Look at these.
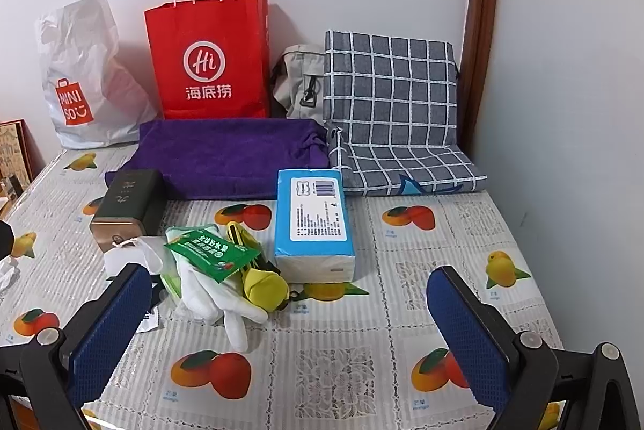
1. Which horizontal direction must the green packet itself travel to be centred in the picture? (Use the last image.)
right
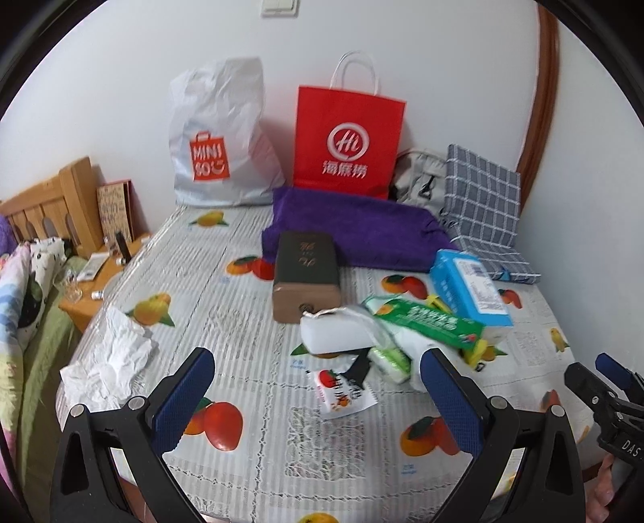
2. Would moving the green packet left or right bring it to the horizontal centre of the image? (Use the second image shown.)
left
